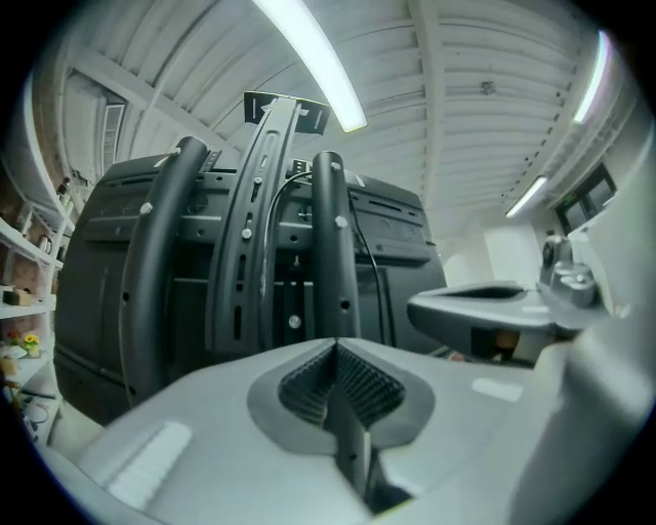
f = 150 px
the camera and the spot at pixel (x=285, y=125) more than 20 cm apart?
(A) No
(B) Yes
B
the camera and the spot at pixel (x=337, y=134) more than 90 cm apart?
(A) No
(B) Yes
B
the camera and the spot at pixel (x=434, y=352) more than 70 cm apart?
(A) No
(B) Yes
A
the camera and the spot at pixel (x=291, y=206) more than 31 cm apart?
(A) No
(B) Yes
A
